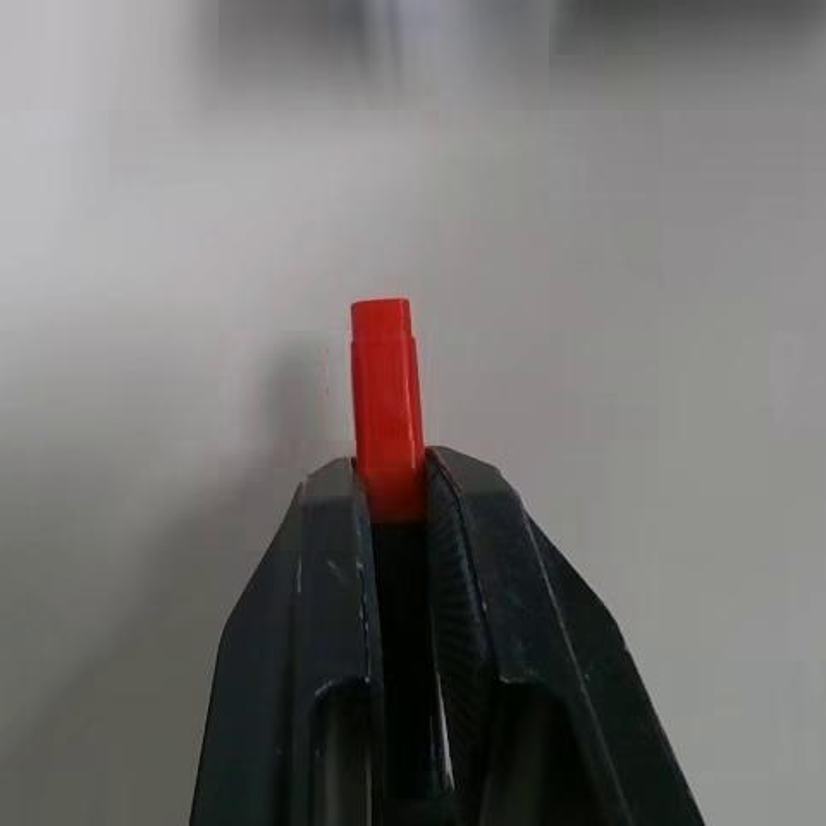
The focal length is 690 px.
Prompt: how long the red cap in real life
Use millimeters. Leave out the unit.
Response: 30

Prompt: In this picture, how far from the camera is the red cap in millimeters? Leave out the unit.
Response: 92

